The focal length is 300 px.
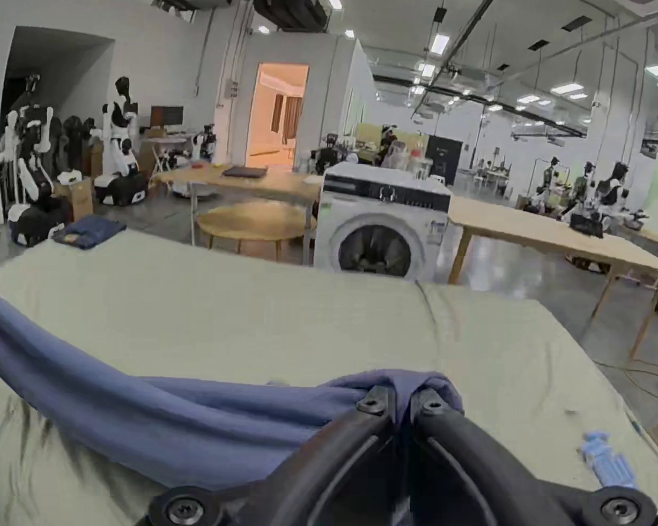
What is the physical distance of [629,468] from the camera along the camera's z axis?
0.279 meters

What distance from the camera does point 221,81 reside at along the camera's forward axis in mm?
5164

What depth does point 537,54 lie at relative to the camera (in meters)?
5.930

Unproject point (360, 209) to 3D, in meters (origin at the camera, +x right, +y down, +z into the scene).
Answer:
(0.134, -0.236, 1.332)

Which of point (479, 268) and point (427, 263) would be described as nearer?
point (427, 263)

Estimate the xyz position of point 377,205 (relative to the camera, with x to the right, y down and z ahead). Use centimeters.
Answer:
(20.7, -25.4, 131.0)

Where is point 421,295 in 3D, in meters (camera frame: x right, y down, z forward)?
(0.284, 0.102, 0.911)

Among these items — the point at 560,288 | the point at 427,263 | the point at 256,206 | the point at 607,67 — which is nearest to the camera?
the point at 427,263

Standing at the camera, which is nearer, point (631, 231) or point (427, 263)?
point (427, 263)

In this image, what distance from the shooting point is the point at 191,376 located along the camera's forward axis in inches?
20.77

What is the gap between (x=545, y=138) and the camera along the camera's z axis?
5649 millimetres

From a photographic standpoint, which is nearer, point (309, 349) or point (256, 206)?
point (309, 349)

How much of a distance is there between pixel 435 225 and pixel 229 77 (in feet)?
19.518

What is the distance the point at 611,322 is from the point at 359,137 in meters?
6.462

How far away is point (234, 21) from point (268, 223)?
5449 millimetres

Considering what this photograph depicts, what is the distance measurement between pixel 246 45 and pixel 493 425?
7.212m

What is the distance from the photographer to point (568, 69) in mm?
4875

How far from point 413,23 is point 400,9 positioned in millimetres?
529

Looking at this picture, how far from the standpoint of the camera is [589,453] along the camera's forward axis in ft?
1.137

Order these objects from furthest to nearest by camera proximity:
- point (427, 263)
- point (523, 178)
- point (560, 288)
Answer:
point (523, 178)
point (560, 288)
point (427, 263)

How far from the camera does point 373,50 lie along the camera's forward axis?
23.309 feet

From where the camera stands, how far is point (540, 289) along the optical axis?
244.5cm

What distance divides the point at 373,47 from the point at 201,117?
5.181 m
